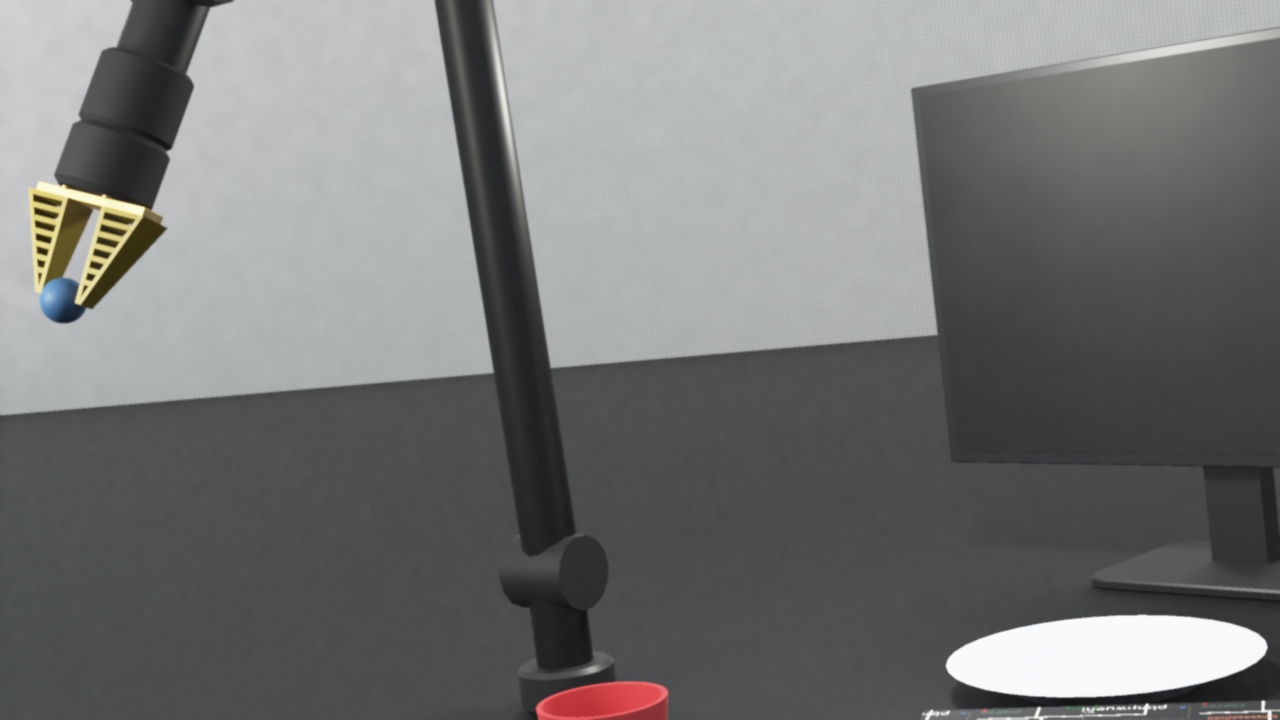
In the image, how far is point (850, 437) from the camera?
2974 mm

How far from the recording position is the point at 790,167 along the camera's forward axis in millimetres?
4825

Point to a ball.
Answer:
(61, 301)

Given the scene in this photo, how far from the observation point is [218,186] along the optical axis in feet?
18.167

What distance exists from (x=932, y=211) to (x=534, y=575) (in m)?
0.629

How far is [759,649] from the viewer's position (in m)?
1.645

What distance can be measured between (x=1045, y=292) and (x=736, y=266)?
311.4 centimetres

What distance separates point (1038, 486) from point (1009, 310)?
20.59 inches

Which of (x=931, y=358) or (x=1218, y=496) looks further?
(x=931, y=358)

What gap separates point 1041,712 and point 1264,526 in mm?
517

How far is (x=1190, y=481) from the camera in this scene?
7.270ft

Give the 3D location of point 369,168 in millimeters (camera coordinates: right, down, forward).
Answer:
(-758, -537, 5325)

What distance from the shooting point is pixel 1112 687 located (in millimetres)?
1380

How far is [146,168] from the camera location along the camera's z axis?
1.186 metres

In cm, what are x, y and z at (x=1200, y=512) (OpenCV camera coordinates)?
(59.6, 16.2, 202.1)

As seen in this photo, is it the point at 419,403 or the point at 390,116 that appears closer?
the point at 419,403

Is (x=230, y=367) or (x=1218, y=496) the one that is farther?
(x=230, y=367)

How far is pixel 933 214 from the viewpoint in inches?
74.52
